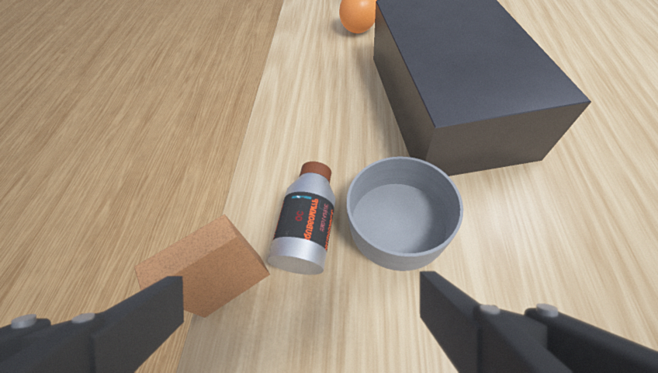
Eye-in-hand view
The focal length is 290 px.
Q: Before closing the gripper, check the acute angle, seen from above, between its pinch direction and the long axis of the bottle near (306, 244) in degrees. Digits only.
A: 80
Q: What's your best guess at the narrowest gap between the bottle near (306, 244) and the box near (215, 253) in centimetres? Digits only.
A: 0.5
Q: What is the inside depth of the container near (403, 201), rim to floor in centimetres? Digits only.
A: 3.9
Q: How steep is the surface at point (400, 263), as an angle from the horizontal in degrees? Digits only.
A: 88
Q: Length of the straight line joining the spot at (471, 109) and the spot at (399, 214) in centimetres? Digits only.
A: 10.8
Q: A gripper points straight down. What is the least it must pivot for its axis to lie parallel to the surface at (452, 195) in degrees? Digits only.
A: 2
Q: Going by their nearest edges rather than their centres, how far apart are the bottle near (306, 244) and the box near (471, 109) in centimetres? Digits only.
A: 8.5
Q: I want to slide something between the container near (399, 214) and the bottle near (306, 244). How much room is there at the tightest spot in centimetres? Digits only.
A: 1.2
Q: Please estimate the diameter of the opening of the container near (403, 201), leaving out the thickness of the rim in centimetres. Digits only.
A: 8.8
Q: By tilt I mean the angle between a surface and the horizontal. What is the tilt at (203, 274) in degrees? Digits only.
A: 90
